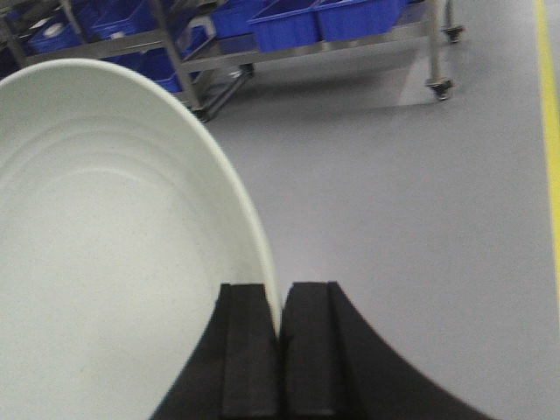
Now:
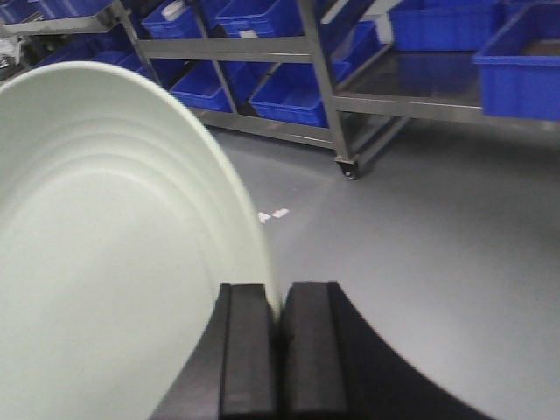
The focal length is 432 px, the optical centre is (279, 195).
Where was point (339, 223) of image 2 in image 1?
[340, 185]
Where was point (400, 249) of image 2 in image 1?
[391, 205]
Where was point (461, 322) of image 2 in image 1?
[439, 260]
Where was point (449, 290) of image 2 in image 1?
[431, 236]
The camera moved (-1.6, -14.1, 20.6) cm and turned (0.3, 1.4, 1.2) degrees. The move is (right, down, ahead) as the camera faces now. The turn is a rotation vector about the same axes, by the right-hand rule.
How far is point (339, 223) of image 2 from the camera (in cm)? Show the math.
Match in image 1: (340, 185)
Lens distortion: small
Without the rotation = (340, 185) rotated by (-0.3, -1.4, -1.2) degrees = (329, 186)
Disparity in y = 186 - 223 = -37 px
Pixels from centre = 186 - 195 = -9 px
Depth = (focal length * move down - pixels from centre * move ahead) / disparity = (432 * (-14.1) - (-9) * 20.6) / (-37) = (-6091.2 - (-185.4)) / (-37) = -5905.8 / (-37) = 159.6 cm
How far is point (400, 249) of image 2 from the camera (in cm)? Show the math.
Match in image 1: (391, 205)
Lens distortion: small
Without the rotation = (391, 205) rotated by (-0.3, -1.4, -1.2) degrees = (380, 205)
Disparity in y = 205 - 249 = -44 px
Pixels from centre = 205 - 195 = 10 px
Depth = (focal length * move down - pixels from centre * move ahead) / disparity = (432 * (-14.1) - 10 * 20.6) / (-44) = (-6091.2 - 206) / (-44) = -6297.2 / (-44) = 143.1 cm
